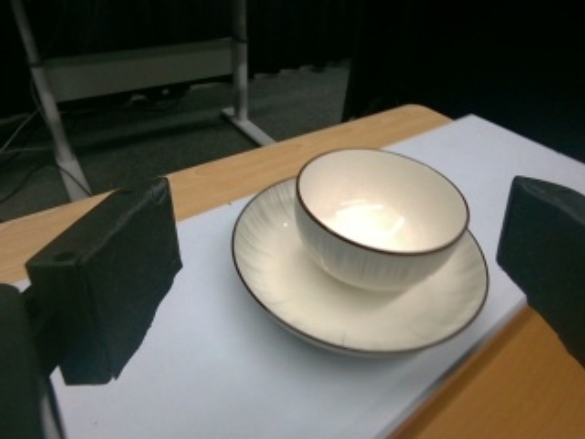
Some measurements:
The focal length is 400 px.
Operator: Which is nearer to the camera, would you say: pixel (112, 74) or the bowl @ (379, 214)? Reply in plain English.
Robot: The nearer to the camera, of pixel (112, 74) and the bowl @ (379, 214), is the bowl @ (379, 214).
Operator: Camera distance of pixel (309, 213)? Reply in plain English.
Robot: Pixel (309, 213) appears at a camera distance of 23.6 cm.
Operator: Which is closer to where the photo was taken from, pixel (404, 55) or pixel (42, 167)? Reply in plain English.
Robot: Comparing pixel (404, 55) and pixel (42, 167), the smaller distance from the camera belongs to pixel (404, 55).
